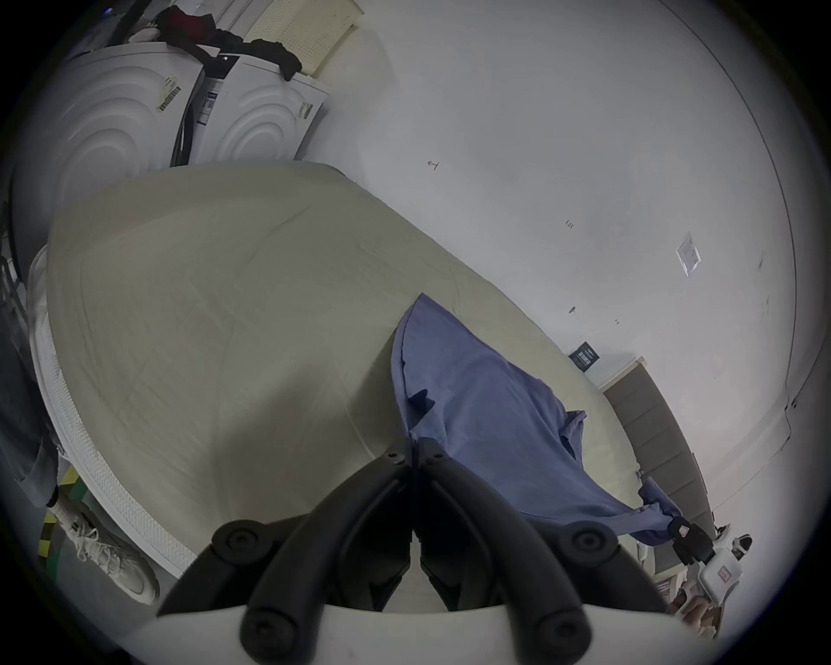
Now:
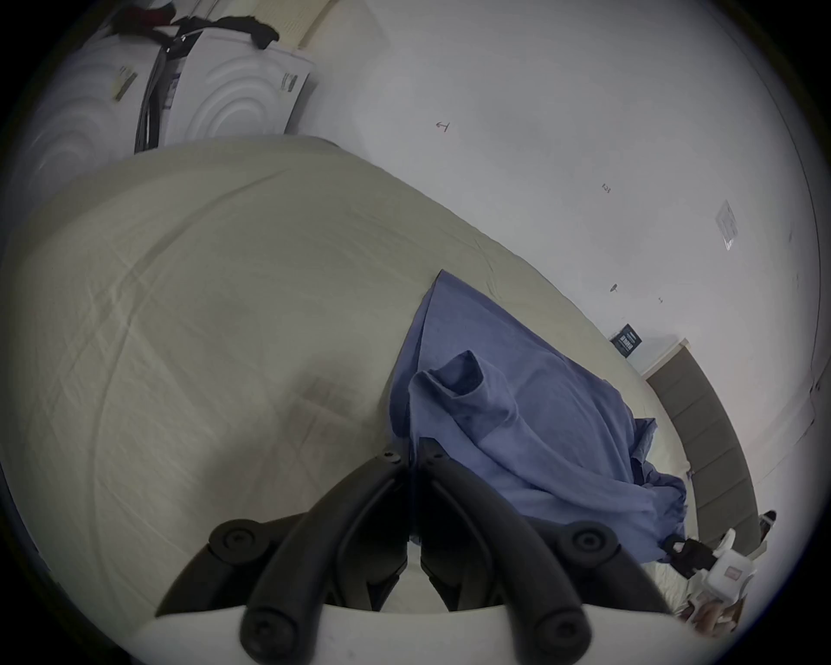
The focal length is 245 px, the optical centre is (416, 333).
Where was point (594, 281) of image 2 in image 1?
[554, 304]
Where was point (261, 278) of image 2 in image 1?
[313, 295]
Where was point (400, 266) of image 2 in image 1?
[392, 291]
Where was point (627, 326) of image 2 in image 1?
[585, 344]
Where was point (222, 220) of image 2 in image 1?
[279, 251]
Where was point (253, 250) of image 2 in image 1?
[305, 276]
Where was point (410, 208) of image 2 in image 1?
[400, 242]
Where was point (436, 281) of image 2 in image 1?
[416, 302]
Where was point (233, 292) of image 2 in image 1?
[299, 302]
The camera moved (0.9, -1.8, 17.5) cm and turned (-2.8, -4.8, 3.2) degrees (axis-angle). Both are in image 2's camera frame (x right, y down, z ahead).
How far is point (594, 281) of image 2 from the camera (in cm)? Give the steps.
In image 1: (554, 304)
Lens distortion: too large to triangulate
Depth ≈ 87.1 cm
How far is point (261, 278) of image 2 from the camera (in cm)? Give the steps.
In image 1: (313, 295)
Lens distortion: too large to triangulate
Depth ≈ 19.1 cm
